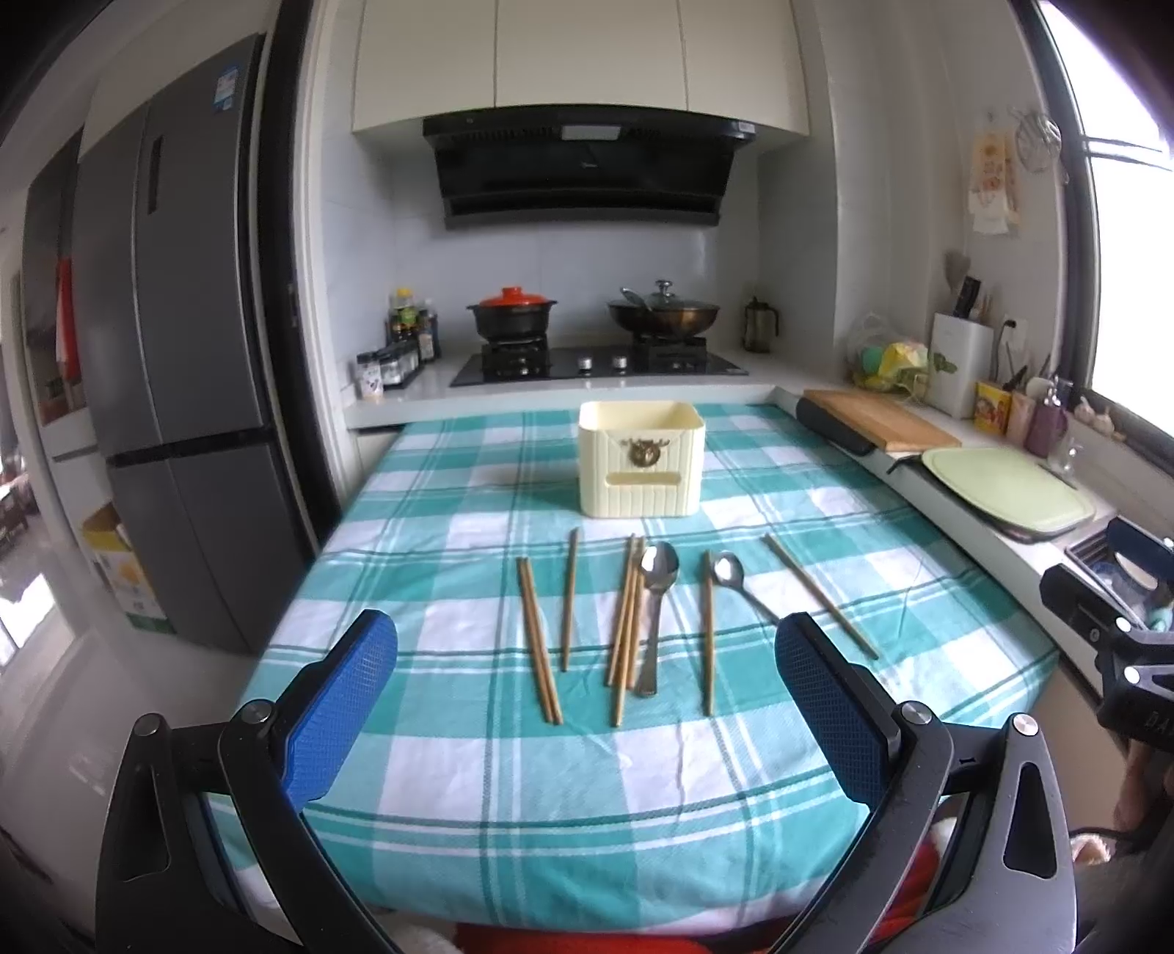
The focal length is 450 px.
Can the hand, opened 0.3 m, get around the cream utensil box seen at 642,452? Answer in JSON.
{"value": true}
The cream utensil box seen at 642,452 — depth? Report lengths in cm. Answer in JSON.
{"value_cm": 56.2}
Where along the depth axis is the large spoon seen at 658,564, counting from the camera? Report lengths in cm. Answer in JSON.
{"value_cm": 48.8}
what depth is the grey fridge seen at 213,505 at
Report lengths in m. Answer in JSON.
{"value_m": 0.940}
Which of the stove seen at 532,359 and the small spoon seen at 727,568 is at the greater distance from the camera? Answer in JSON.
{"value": "stove"}
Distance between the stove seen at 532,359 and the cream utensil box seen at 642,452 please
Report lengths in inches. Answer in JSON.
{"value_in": 28.3}
